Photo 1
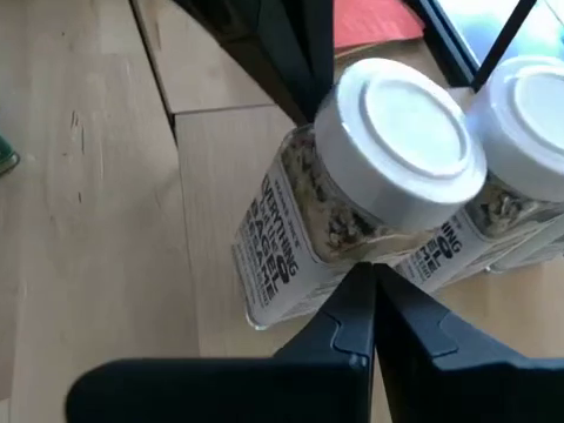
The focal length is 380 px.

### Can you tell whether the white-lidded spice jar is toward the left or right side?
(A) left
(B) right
(B)

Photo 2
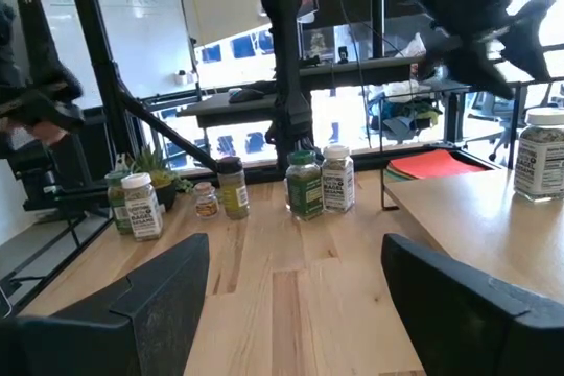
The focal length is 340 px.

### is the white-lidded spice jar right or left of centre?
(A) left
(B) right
(A)

